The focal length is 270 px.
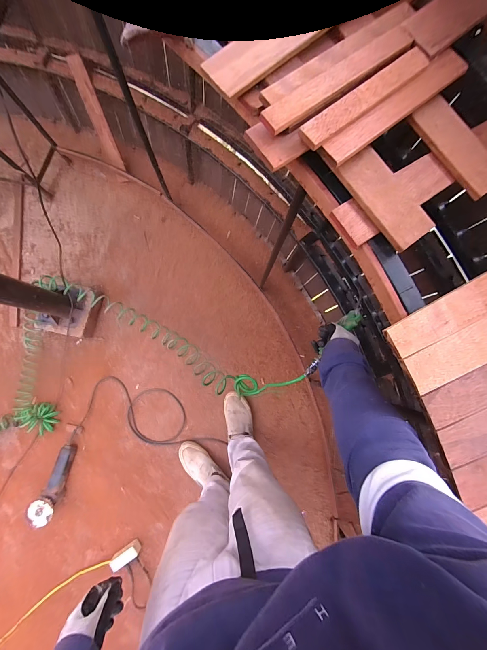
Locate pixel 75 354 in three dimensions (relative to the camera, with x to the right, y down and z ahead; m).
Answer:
(-0.718, 0.125, 1.144)

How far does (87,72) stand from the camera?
98.1 centimetres

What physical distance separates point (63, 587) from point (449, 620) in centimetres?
147.6

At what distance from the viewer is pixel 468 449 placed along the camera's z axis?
0.354m

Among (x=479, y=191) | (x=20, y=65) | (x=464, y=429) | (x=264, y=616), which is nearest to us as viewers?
(x=264, y=616)

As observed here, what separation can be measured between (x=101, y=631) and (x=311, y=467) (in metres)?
0.873

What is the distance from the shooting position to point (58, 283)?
3.336 ft

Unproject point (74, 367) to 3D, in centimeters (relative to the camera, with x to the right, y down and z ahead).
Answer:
(-71.9, 18.2, 114.4)

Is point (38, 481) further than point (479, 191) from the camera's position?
Yes

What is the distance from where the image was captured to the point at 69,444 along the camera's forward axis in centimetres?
108.5

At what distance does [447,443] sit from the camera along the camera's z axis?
0.353 meters

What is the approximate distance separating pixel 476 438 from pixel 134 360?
1.128m

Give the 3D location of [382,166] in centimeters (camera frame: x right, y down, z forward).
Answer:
(19.9, -22.7, 38.5)

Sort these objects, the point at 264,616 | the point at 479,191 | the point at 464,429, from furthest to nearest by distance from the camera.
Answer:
the point at 479,191, the point at 464,429, the point at 264,616

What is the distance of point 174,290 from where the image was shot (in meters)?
1.225

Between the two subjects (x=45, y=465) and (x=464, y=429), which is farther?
(x=45, y=465)

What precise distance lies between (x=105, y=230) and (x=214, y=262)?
514 millimetres

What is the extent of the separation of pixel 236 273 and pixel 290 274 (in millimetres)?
246

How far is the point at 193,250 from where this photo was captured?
123.4 cm

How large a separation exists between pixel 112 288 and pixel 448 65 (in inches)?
47.85

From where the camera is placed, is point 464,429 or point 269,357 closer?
point 464,429

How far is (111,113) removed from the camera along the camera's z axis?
1.075 m

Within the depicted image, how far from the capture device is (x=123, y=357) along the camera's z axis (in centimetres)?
116.7
